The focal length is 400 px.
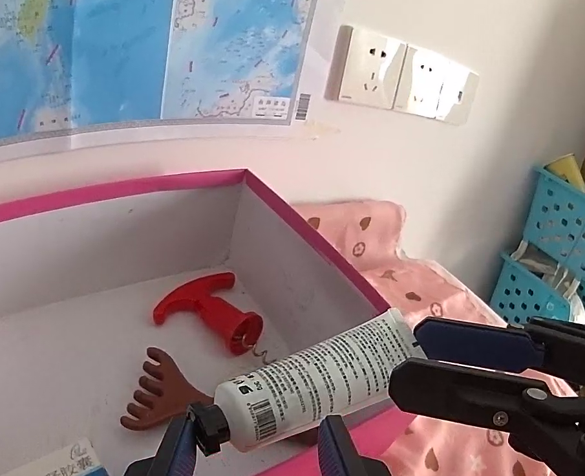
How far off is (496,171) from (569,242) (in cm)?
24.4

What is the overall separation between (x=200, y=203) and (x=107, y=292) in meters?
0.114

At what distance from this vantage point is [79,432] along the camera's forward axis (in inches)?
8.23

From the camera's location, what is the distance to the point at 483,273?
830 millimetres

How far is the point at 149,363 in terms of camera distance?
0.838 feet

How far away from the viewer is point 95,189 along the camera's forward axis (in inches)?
10.77

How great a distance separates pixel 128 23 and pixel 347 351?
27.9 centimetres

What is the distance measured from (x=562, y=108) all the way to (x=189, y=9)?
2.584 feet

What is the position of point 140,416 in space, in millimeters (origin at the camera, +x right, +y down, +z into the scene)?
(-98, 111, 223)

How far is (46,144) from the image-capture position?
0.873 ft

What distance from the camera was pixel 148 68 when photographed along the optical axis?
286 millimetres

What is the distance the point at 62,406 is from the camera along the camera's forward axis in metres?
0.221

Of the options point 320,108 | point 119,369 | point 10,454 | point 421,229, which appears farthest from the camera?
point 421,229

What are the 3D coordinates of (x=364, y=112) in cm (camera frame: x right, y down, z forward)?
(8.1, -14.4, 43.3)

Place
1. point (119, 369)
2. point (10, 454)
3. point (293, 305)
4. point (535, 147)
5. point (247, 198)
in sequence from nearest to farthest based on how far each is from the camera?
1. point (10, 454)
2. point (119, 369)
3. point (293, 305)
4. point (247, 198)
5. point (535, 147)

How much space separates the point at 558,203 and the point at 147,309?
0.795 metres

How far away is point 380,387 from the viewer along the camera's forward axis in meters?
0.139

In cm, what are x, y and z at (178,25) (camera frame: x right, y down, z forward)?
(-8.5, -17.6, 28.0)

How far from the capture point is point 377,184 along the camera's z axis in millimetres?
505

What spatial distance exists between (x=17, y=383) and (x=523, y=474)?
1.360 ft

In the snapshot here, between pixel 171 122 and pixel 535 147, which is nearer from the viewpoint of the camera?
pixel 171 122

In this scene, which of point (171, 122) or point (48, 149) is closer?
point (48, 149)

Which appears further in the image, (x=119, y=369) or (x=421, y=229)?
(x=421, y=229)
